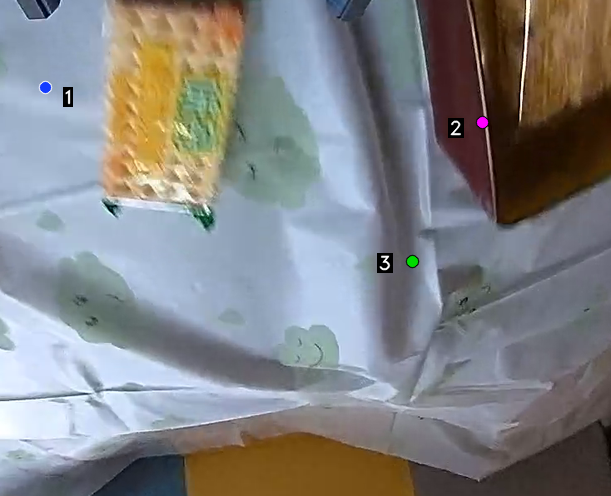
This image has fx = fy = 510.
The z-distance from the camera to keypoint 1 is 18 cm.
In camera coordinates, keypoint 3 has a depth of 28 cm.
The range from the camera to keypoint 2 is 17 cm.
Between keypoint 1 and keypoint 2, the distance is 17 cm.
